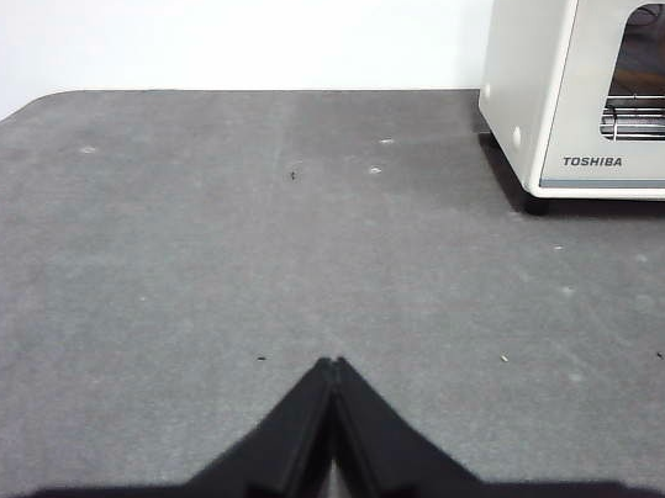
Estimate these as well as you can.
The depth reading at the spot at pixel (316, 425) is 9.6 cm.
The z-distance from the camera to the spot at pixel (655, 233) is 41.6 cm.
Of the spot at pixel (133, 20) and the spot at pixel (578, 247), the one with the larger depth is the spot at pixel (133, 20).
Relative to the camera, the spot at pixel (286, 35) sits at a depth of 71.7 cm.
